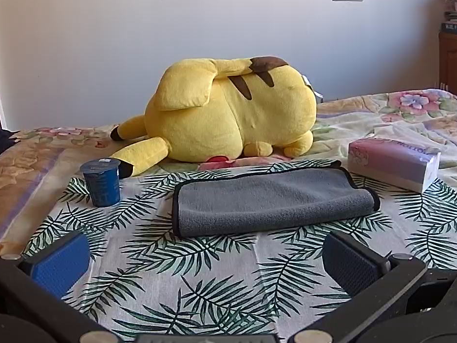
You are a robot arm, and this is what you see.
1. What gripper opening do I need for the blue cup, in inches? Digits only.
2.1
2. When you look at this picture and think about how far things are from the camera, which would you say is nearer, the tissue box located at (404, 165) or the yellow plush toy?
tissue box
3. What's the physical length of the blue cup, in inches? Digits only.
3.0
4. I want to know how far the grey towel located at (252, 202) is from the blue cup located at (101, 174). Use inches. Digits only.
9.2
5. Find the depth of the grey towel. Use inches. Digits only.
20.5
